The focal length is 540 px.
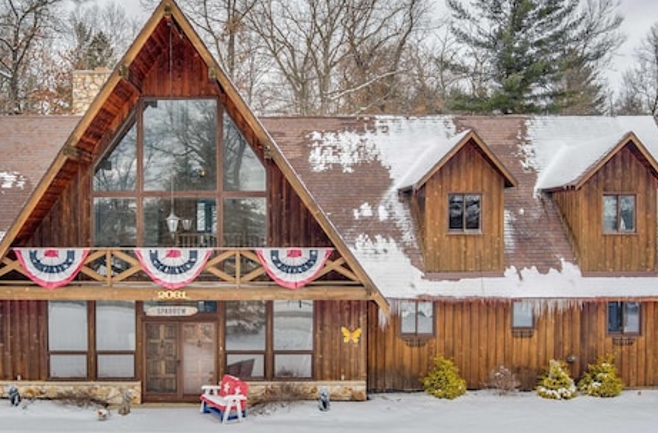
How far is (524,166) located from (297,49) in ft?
51.4

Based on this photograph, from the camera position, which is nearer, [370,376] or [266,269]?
[266,269]

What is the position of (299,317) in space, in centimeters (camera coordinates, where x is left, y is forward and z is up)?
(67, 1185, -224)

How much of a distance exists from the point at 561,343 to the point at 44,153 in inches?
541

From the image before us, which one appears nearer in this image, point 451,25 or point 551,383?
point 551,383

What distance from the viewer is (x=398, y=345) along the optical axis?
41.1ft

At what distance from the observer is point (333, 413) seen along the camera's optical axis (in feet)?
35.7

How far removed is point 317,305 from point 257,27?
736 inches

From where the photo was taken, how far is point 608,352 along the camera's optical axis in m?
13.0

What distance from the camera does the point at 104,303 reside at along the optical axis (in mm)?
11418

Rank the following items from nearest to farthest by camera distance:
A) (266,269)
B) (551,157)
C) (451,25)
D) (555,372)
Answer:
(266,269), (555,372), (551,157), (451,25)

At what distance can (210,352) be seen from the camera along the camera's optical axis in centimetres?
1158

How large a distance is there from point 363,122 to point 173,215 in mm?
6584

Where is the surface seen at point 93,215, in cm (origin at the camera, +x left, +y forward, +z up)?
(506, 1126, 3)

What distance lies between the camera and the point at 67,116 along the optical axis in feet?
49.8

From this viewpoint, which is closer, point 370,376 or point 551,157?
point 370,376

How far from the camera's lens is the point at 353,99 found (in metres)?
26.8

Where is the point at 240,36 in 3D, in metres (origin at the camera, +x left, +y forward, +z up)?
(4.40, 26.70, 8.85)

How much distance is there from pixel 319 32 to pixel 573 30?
39.9 feet

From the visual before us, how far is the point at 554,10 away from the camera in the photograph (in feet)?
86.0

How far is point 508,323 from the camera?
1280 centimetres

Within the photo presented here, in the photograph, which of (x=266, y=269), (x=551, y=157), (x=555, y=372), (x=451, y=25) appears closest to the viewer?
(x=266, y=269)

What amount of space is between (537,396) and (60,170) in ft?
37.0
